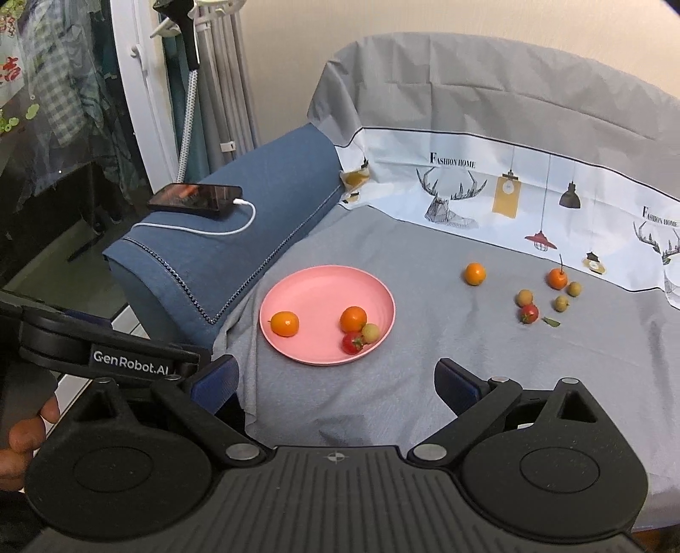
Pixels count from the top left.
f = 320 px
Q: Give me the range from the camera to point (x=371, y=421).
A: It's about 36.1 centimetres away.
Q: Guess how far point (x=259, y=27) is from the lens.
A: 84.8 centimetres, roughly.
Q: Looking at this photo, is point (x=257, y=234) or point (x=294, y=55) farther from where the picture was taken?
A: Point (x=294, y=55) sits farther back.
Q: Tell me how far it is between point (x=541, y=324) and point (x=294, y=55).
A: 108.1 centimetres
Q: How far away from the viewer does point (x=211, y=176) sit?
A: It's roughly 56.0 centimetres from the lens.
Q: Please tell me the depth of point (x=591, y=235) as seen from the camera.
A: About 57.5 centimetres from the camera.
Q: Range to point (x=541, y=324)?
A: 44.1 centimetres.
